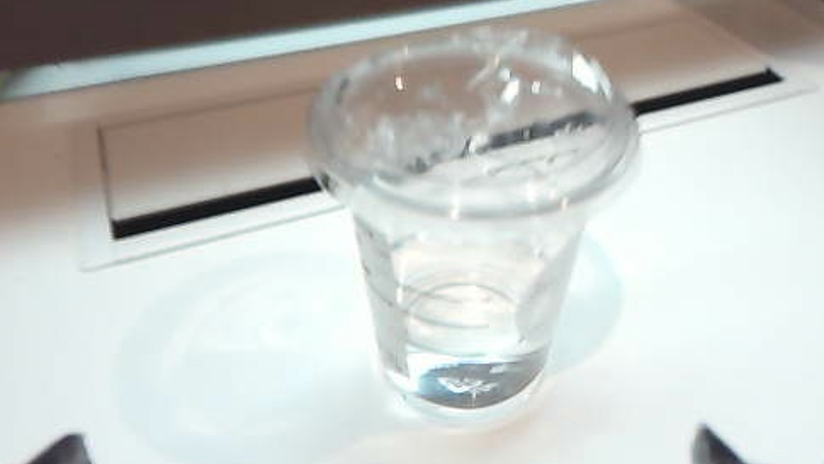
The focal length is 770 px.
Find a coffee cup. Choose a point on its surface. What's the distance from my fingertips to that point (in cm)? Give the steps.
Where the fingertips would meet: at (387, 460), depth ~ 9.5 cm
Coffee cup: at (469, 220), depth ~ 19.4 cm
Forward = object depth - fingertip depth = 19.4 - 9.5 = 9.9 cm
Right of the fingertips ~ 1.1 cm
Down from the fingertips ~ -2.1 cm
Distance = sqrt(forward**2 + right**2 + down**2) = sqrt(9.9**2 + 1.1**2 + (-2.1)**2) = 10.2 cm
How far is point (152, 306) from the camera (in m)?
0.30
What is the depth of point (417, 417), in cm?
26.0
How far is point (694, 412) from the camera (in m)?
0.27
